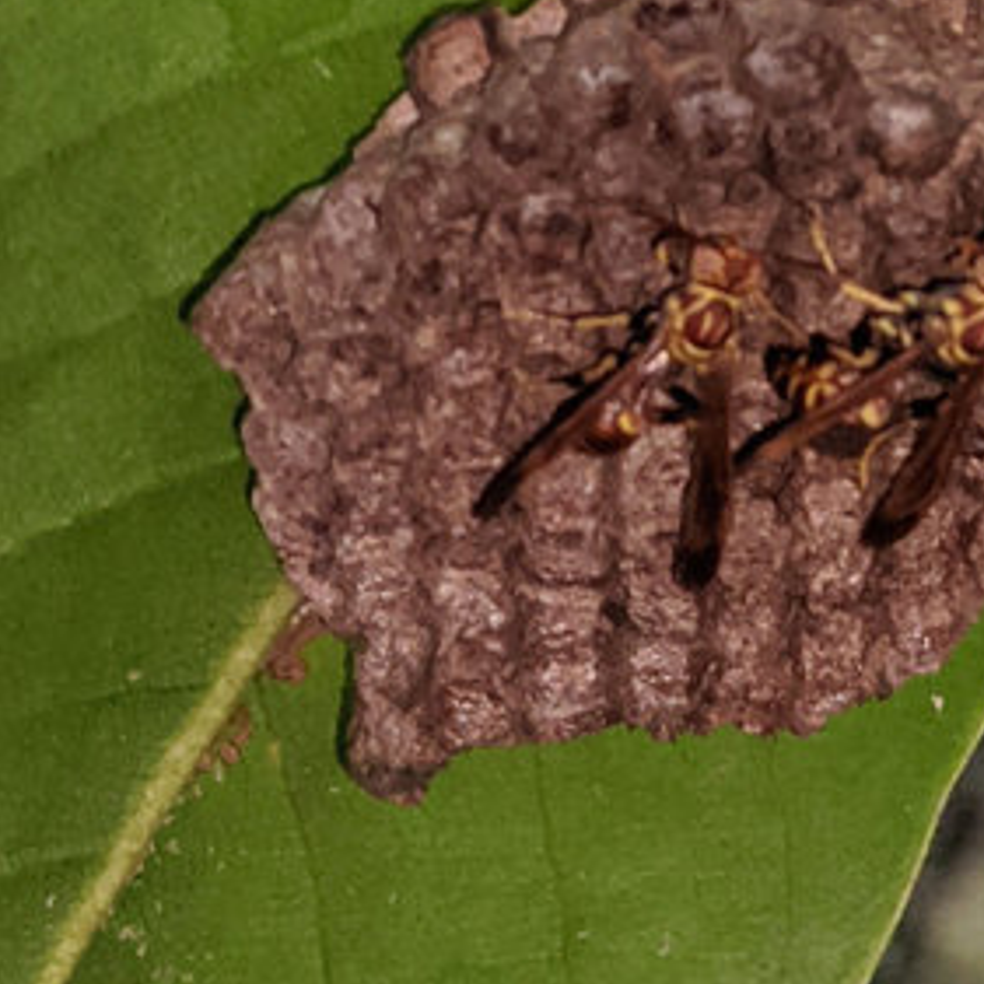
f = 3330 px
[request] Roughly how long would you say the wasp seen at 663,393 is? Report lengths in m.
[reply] 0.018 meters
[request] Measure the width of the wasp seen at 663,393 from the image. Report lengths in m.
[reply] 0.007 meters
